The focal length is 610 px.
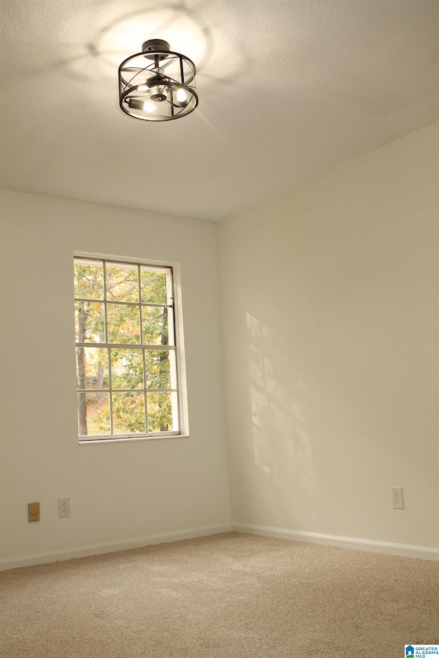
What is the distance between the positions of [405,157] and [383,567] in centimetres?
239

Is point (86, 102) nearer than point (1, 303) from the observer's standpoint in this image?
Yes

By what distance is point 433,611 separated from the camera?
2.53m

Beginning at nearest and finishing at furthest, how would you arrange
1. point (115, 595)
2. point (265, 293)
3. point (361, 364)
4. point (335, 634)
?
1. point (335, 634)
2. point (115, 595)
3. point (361, 364)
4. point (265, 293)

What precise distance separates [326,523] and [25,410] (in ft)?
7.01

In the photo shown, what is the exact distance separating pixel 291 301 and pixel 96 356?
4.90 ft

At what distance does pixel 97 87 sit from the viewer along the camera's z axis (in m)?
3.00

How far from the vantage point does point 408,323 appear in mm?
3643

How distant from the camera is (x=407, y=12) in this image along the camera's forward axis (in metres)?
2.59

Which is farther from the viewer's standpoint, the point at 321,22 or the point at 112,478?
the point at 112,478

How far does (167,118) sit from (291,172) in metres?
1.56

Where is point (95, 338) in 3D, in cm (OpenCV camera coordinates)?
(-93, 7, 454)

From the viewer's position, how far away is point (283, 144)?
3738 mm

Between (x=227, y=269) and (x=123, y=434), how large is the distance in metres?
1.59

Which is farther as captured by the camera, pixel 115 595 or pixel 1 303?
pixel 1 303

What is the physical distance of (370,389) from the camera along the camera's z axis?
3.85 m

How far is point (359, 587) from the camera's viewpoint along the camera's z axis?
9.76ft

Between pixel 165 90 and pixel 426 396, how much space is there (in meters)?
2.20

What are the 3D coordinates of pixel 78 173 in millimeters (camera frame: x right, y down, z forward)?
(-925, -1019, 3996)

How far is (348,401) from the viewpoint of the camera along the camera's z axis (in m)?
3.98

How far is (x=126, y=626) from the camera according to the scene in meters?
2.58

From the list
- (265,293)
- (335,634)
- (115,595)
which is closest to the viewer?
(335,634)

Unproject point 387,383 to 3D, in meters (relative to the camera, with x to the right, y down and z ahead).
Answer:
(1.04, 0.34, 3.74)
